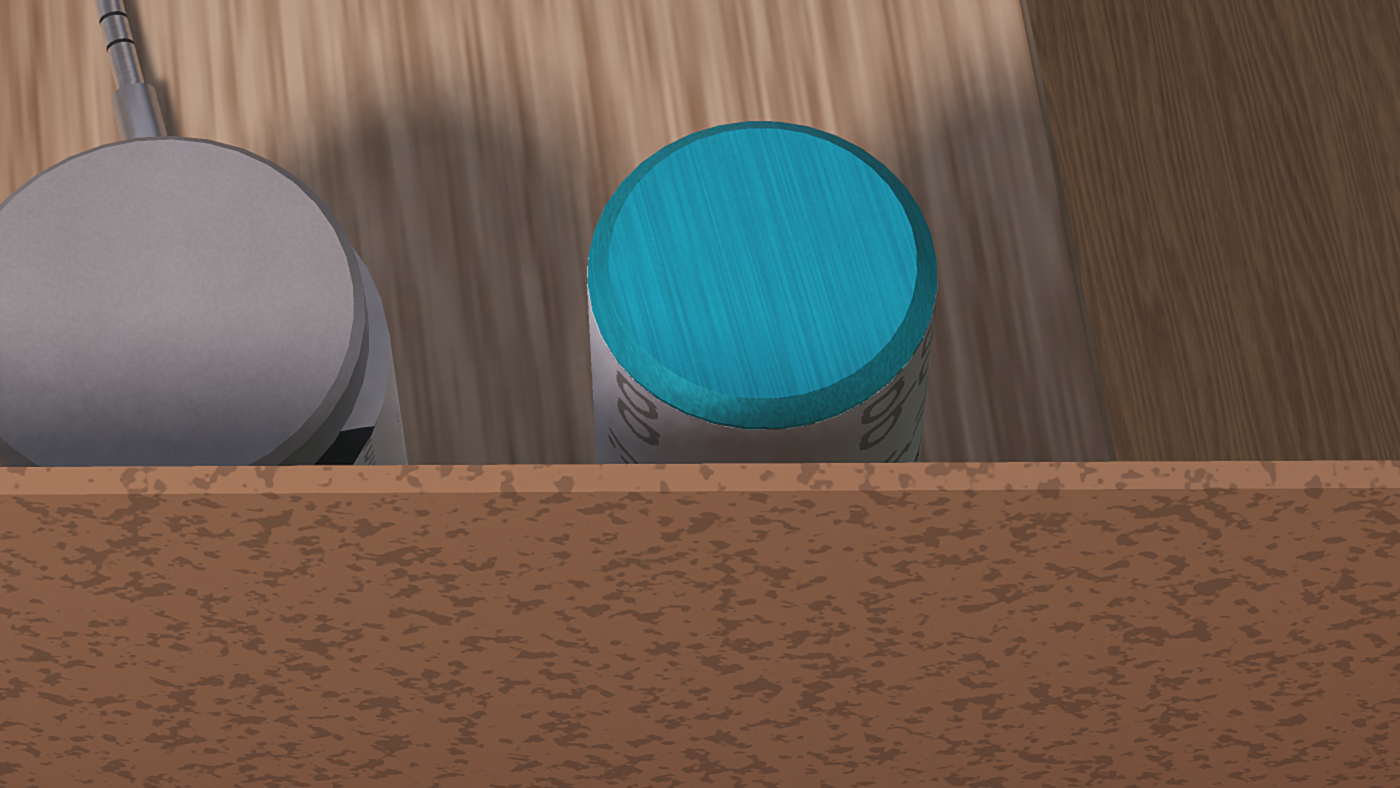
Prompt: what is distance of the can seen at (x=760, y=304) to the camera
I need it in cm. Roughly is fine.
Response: 77cm

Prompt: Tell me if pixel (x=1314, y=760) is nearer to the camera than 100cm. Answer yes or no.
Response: Yes

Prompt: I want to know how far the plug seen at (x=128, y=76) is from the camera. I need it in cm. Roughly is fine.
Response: 93cm

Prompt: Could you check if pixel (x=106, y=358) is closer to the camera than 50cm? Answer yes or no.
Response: No

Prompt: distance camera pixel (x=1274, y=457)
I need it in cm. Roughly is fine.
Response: 168cm

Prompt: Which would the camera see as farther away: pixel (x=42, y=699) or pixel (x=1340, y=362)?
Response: Pixel (x=1340, y=362)

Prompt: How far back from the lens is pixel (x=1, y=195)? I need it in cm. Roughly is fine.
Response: 92cm

